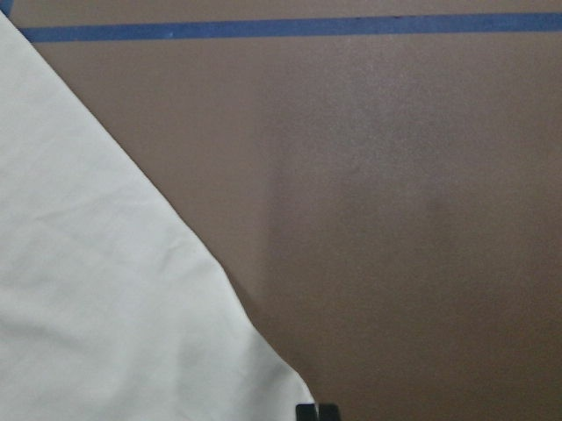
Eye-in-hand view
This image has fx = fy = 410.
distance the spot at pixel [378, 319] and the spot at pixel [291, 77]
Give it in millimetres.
121 mm
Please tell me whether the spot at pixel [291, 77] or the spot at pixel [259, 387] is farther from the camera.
the spot at pixel [291, 77]
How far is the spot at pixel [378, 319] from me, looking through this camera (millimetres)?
166 mm
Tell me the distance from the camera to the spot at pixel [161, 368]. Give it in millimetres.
173 mm
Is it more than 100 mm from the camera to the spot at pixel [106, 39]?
yes
